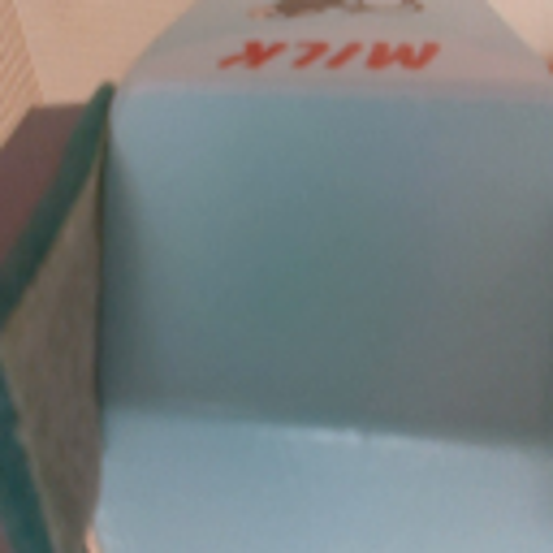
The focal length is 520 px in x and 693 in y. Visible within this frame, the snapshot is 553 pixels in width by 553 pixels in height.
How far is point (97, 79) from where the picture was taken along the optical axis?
0.162 meters
